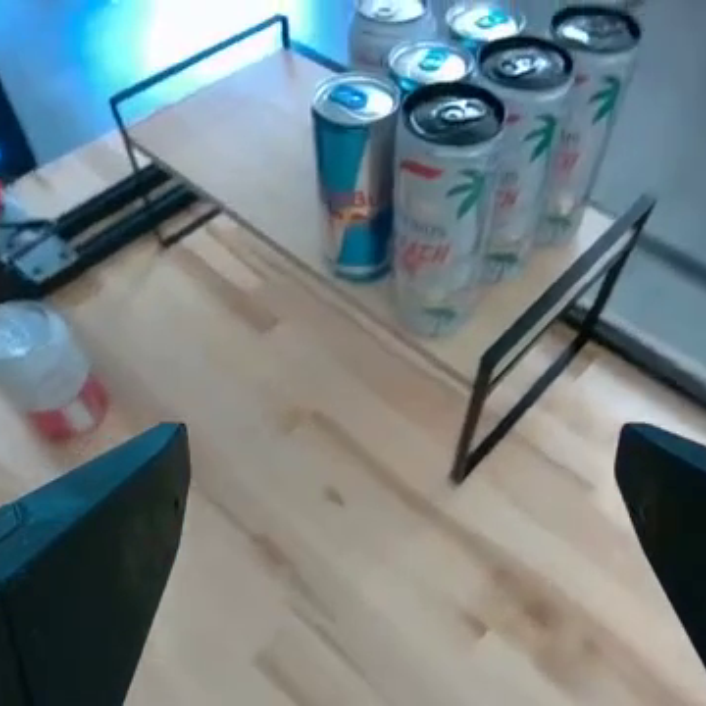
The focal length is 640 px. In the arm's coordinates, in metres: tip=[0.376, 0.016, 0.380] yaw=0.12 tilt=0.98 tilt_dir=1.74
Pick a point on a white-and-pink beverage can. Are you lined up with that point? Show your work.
White-and-pink beverage can: at (38, 365)
Spot straight below the gripper: below the picture
Offset right in the picture ≈ -0.272 m
Offset up in the picture ≈ 0.217 m
Picture right, in the arm's axes = (cos(yaw), sin(yaw)) = (cos(0.12), sin(0.12)) = (0.993, 0.120)
Picture up, in the arm's axes = (-sin(yaw), cos(yaw)) = (-0.120, 0.993)
Move = offset right × picture right + offset up × picture up = -0.272 × (0.993, 0.120) + 0.217 × (-0.120, 0.993) = (-0.296, 0.183) m
New position = tip + move = (0.376, 0.016) + (-0.296, 0.183) = (0.080, 0.199) m
Distance to move = √((-0.296)² + 0.183²) = 0.348 m
Lined up (within 0.02 m)? 0.348 ≥ 0.02, so no
